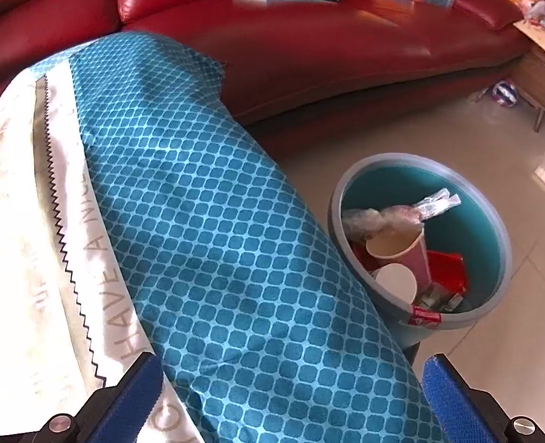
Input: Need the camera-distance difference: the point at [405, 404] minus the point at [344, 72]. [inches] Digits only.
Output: -20.1
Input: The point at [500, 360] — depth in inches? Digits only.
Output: 25.3
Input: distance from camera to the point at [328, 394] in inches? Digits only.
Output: 6.8
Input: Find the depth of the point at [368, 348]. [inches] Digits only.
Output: 7.4
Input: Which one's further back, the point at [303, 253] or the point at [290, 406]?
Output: point at [303, 253]
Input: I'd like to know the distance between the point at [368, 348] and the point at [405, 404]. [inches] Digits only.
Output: 1.8
